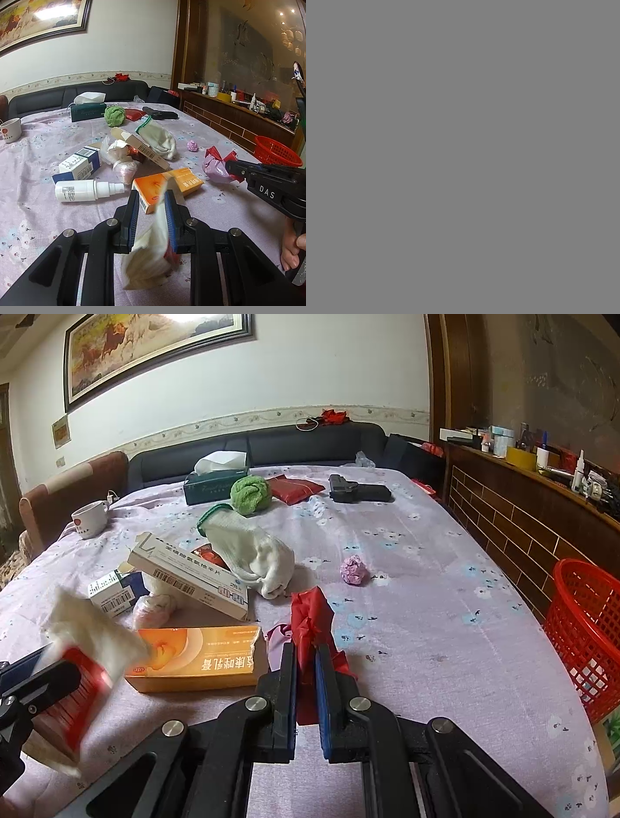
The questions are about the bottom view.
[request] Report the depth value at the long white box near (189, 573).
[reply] 20.3 cm
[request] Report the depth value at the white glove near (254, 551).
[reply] 23.5 cm
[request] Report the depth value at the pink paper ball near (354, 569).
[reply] 25.7 cm
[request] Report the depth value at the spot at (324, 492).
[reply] 53.3 cm
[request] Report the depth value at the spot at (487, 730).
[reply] 12.0 cm
